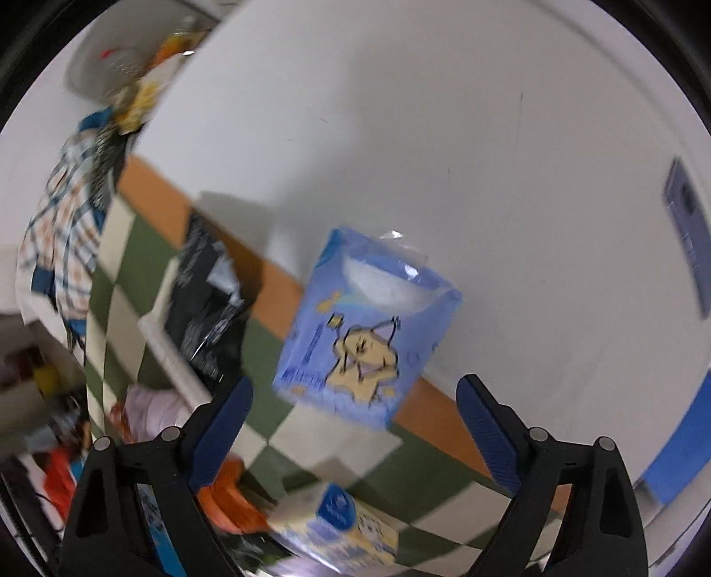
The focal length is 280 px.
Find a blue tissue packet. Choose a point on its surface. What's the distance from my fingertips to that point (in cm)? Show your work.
Where the fingertips would meet: pixel (355, 377), depth: about 12.9 cm
Blue tissue packet: pixel (373, 315), depth: about 16.7 cm
Ahead = object depth - fingertip depth = 16.7 - 12.9 = 3.8 cm
Right of the fingertips: about 1.2 cm
Down from the fingertips: about -2.8 cm
Distance = sqrt(ahead^2 + right^2 + down^2) = sqrt(3.8^2 + 1.2^2 + (-2.8)^2) = 4.9 cm
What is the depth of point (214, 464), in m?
0.07
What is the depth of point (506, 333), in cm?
19.2
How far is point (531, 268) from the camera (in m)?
0.18
